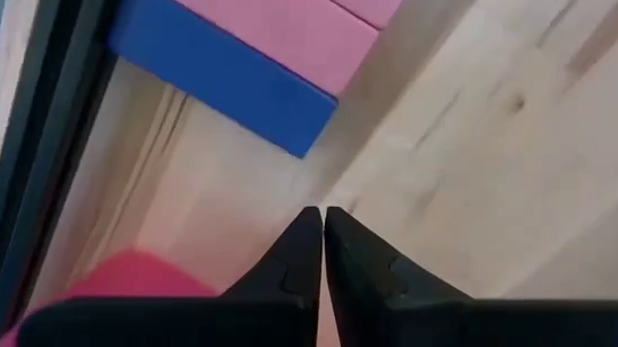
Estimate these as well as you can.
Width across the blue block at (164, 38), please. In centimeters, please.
2.3 centimeters
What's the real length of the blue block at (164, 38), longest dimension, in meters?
0.073 meters
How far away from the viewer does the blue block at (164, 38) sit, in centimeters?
11.5 centimeters
